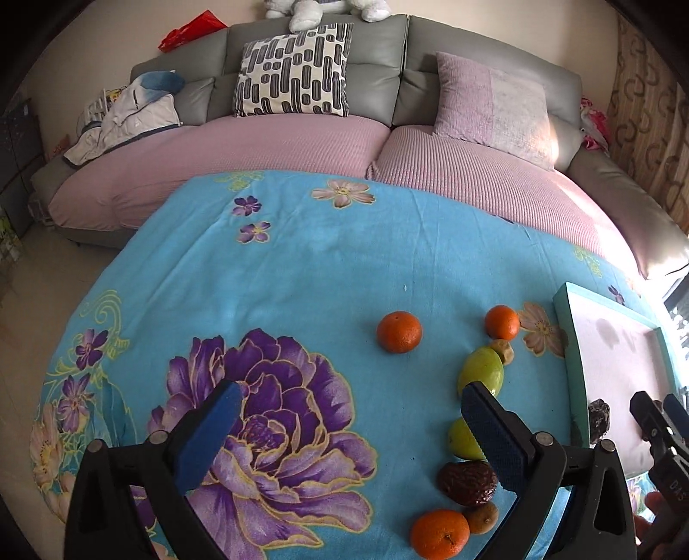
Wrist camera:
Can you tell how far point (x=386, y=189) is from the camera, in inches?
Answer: About 14.4 inches from the camera.
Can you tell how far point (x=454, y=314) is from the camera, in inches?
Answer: About 9.4 inches from the camera.
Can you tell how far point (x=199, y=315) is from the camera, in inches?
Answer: About 8.5 inches from the camera.
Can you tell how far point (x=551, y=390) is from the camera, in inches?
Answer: About 7.5 inches from the camera.
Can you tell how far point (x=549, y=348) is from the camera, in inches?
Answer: About 8.6 inches from the camera.
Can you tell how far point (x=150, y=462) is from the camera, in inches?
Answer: About 1.9 inches from the camera.
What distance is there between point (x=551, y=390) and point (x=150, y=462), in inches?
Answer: Straight line: 11.5 inches.
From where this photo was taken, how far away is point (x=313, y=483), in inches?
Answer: Looks like 5.7 inches.
